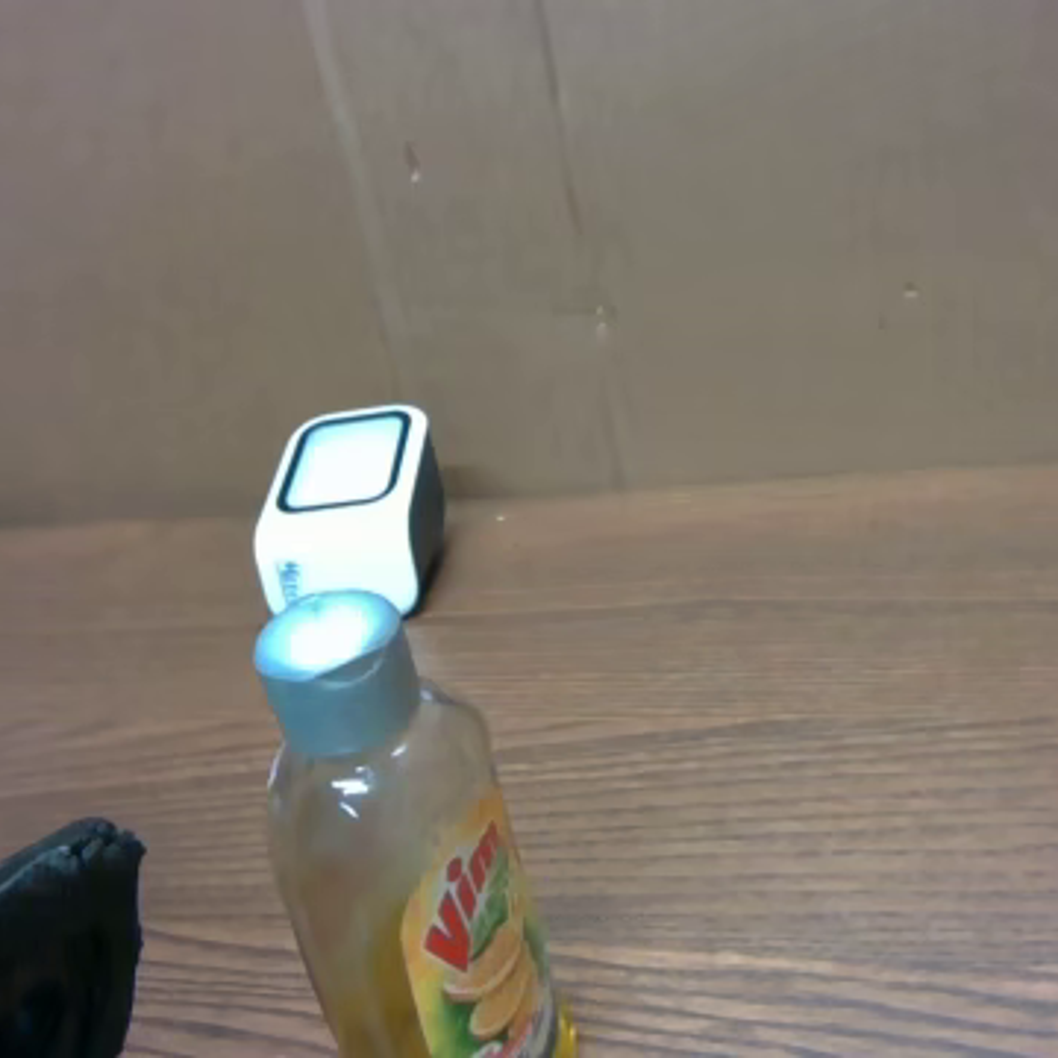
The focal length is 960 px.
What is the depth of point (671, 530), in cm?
59.1
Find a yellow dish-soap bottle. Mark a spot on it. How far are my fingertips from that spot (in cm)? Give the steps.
Where the fingertips would meet: pixel (633, 875), depth ≈ 9.5 cm
Yellow dish-soap bottle: pixel (398, 871), depth ≈ 21.3 cm
Ahead = object depth - fingertip depth = 21.3 - 9.5 = 11.8 cm
Right of the fingertips ≈ -5.3 cm
Down from the fingertips ≈ 4.3 cm
Distance = √(ahead² + right² + down²) = √(11.8² + (-5.3)² + 4.3²) = 13.6 cm
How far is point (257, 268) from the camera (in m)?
0.645
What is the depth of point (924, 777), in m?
0.363
